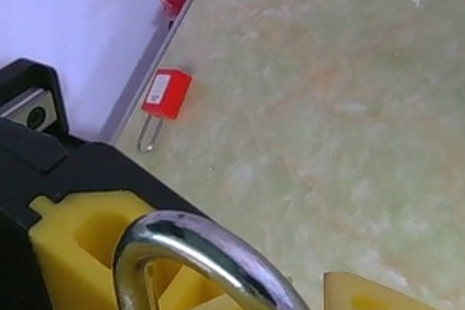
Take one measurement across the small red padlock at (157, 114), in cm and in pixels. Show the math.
Actual size ≈ 9.1 cm
Opposite edges: (143, 153), (176, 68)
Size in pixels = √((176 − 143)² + (153 − 68)²) = 91 px
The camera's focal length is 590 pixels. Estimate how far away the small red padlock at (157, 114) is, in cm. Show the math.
Depth = focal length × actual size ÷ size in pixels = 590 × 9.1 ÷ 91 = 59.0 cm
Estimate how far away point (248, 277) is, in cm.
7.5
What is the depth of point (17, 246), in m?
0.111
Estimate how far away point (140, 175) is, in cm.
12.2
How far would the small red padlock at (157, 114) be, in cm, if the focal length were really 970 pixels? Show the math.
Depth = focal length × actual size ÷ size in pixels = 970 × 9.1 ÷ 91 = 97.0 cm
